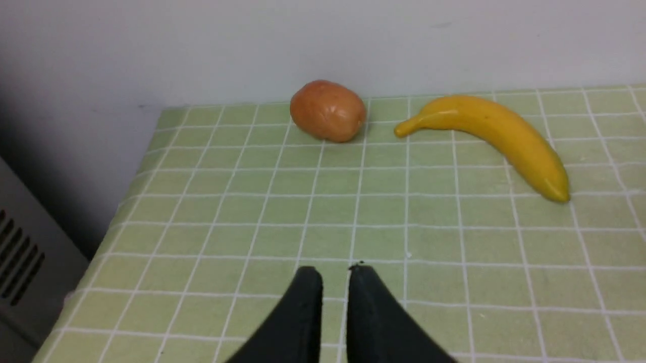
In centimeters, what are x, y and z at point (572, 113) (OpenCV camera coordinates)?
(26.1, -7.8, 48.5)

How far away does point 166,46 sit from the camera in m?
0.535

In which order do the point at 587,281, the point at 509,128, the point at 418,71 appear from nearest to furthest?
the point at 587,281 < the point at 509,128 < the point at 418,71

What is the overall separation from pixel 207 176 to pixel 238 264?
13.1cm

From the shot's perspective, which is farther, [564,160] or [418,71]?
[418,71]

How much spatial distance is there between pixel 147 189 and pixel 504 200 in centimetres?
36.4

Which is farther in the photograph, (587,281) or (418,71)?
(418,71)

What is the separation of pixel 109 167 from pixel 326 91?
0.418 m

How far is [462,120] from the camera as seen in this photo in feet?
1.546

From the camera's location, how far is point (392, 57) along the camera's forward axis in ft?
1.677

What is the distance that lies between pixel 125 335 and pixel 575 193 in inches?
15.85

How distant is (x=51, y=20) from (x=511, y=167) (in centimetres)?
53.0

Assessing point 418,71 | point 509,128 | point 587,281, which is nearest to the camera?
point 587,281

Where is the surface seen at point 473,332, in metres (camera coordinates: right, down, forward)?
(0.107, 0.106, 0.332)

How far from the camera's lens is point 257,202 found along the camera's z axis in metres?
0.457

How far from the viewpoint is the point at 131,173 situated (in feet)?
2.361

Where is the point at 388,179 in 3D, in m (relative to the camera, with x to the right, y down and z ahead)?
(0.064, -0.008, 0.455)

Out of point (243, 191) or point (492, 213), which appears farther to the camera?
point (243, 191)

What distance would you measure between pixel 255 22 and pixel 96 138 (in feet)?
1.073

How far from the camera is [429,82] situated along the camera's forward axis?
0.531 meters

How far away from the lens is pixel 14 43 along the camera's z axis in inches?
21.87

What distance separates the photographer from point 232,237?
42.9cm

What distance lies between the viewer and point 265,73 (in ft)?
1.798
